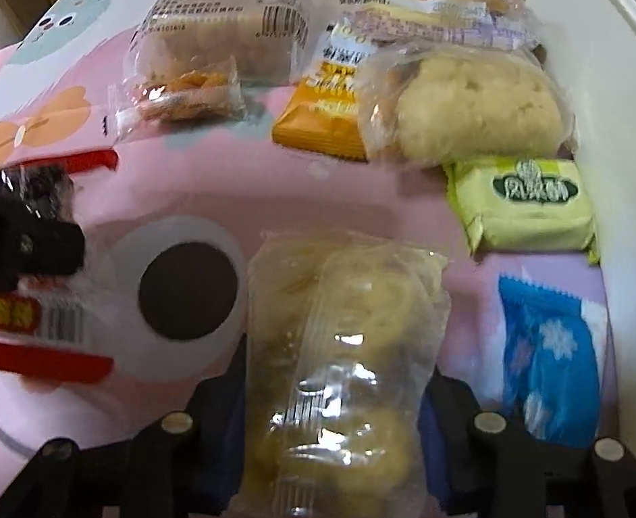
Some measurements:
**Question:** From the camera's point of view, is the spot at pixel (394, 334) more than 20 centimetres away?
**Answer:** No

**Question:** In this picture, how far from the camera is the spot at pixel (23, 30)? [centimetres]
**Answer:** About 95.8 centimetres

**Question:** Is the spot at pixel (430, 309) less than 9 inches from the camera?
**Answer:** Yes

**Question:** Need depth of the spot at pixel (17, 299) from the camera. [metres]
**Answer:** About 0.117 metres

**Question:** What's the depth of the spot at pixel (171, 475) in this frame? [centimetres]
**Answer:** About 6.4 centimetres

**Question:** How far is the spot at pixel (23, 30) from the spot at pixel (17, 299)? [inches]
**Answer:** About 56.2 inches

